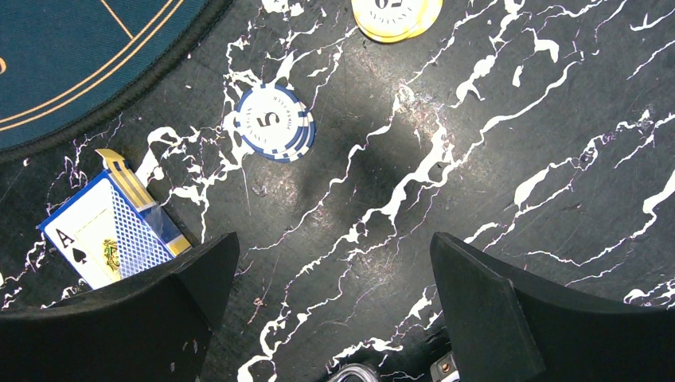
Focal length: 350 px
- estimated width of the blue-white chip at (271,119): 1.6 inches.
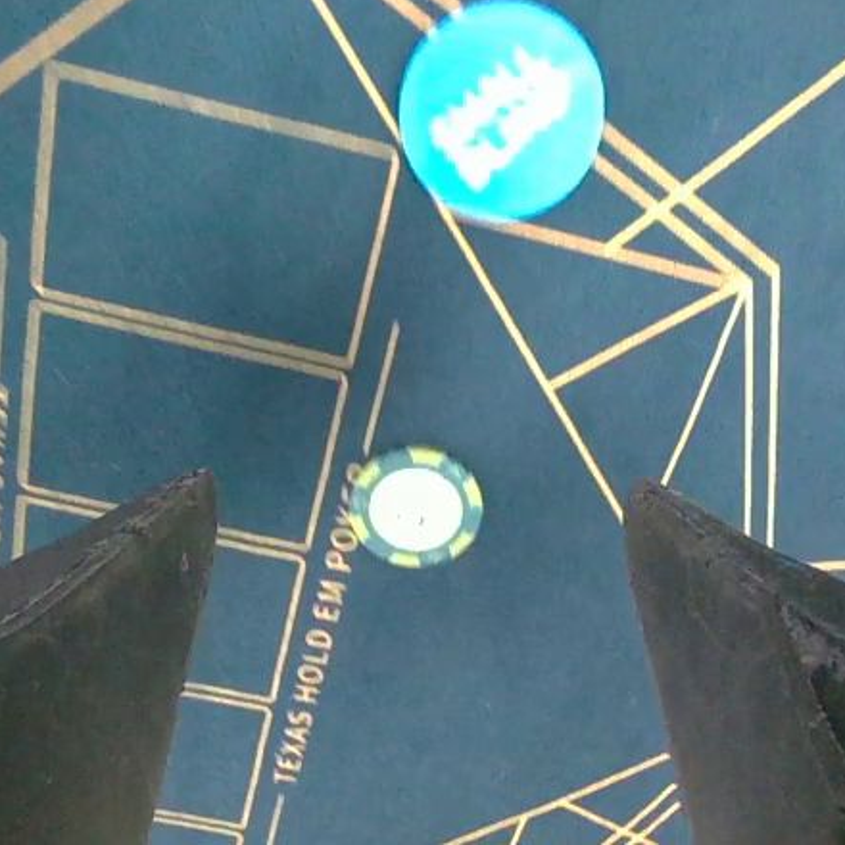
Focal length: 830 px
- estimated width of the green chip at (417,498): 1.5 inches.
